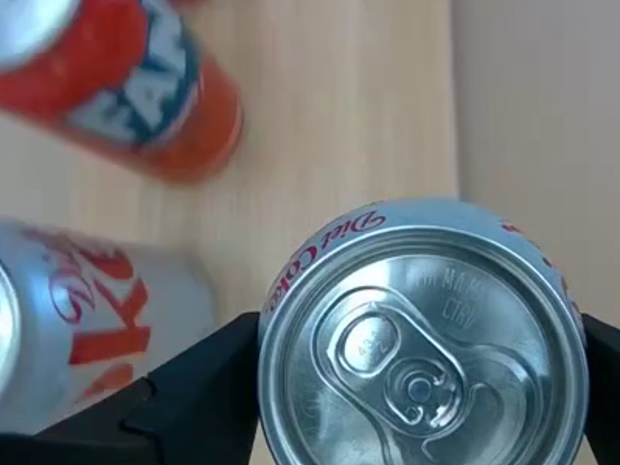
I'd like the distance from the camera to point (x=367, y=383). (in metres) approx. 0.089 m
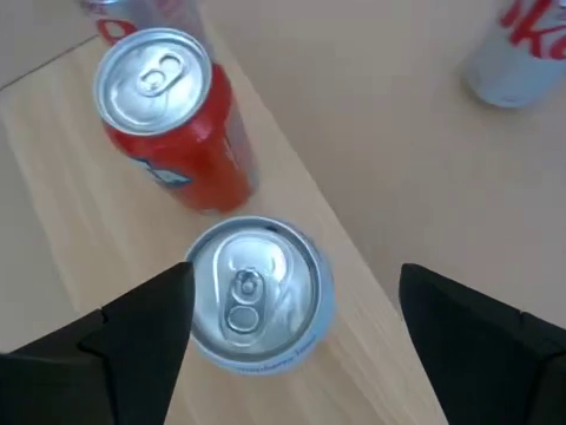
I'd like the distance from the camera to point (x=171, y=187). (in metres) approx. 0.202 m
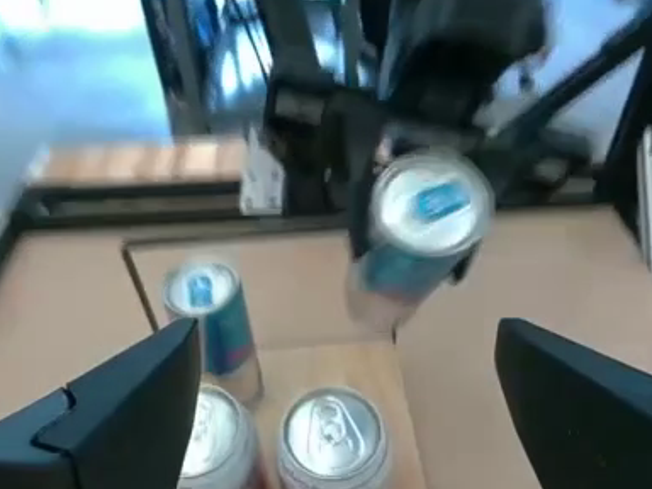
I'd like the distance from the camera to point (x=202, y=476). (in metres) approx. 0.271 m
